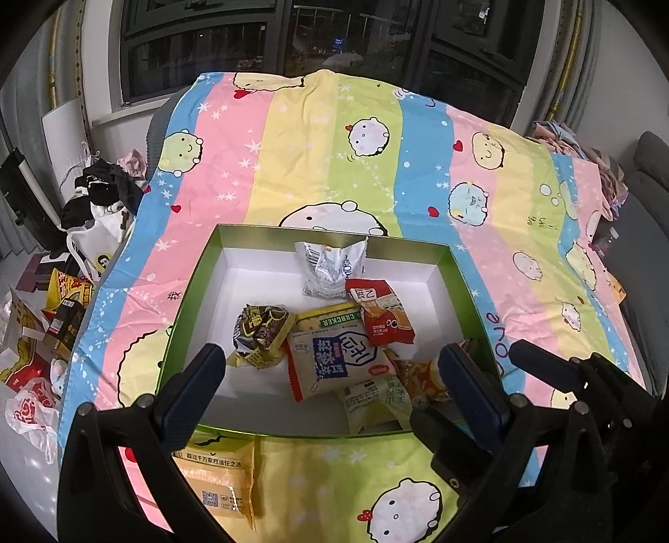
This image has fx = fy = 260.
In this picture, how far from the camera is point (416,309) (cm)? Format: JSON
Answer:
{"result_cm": 30.5}
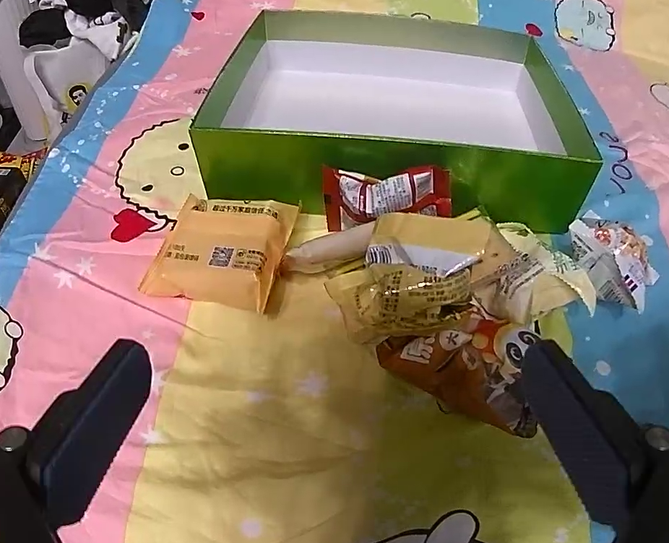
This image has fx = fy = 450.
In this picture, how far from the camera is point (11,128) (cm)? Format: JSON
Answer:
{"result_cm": 100.1}
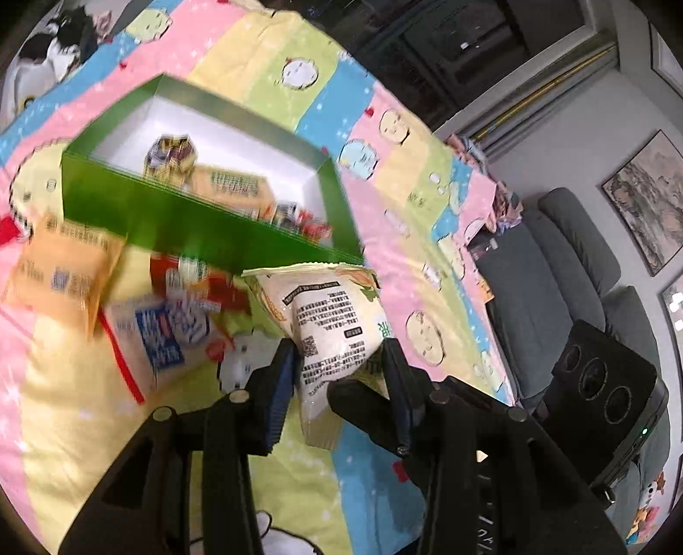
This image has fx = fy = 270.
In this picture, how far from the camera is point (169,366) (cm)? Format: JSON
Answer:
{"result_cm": 13.9}
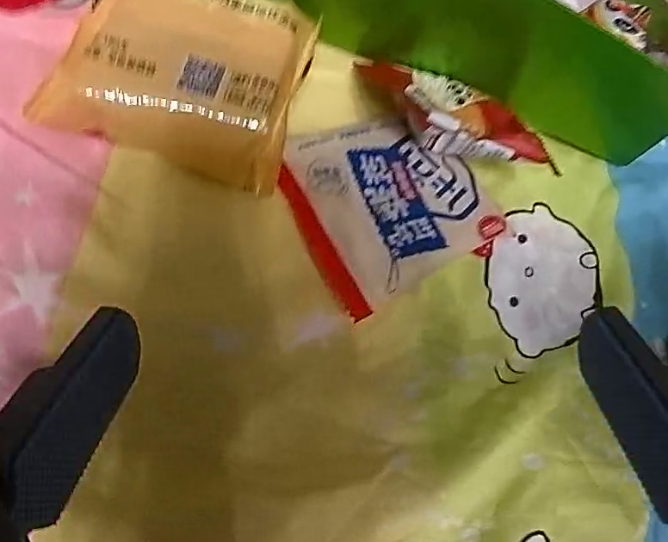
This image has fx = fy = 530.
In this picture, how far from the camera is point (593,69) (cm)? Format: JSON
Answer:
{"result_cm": 20.7}
